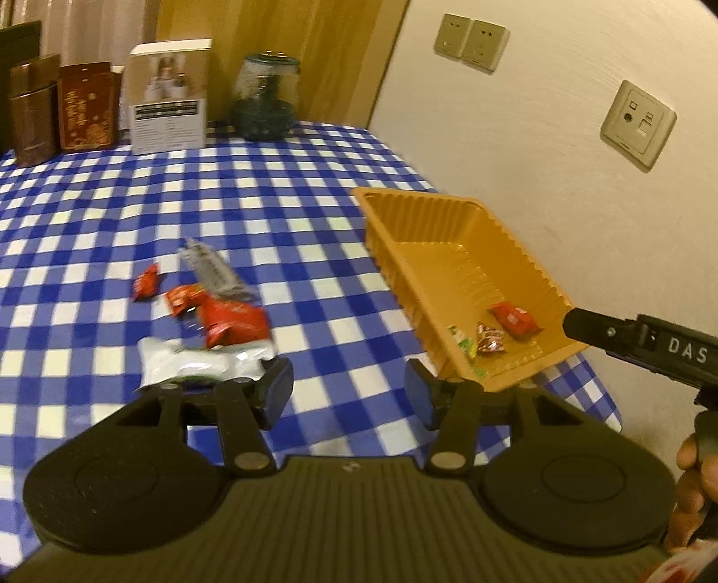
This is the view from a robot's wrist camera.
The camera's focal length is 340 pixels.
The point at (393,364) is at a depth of 29.9 centimetres.
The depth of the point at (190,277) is 31.3 centimetres.
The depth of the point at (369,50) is 62.4 centimetres.
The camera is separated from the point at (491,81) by 44.3 centimetres.
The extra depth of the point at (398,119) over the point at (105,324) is 43.1 centimetres.
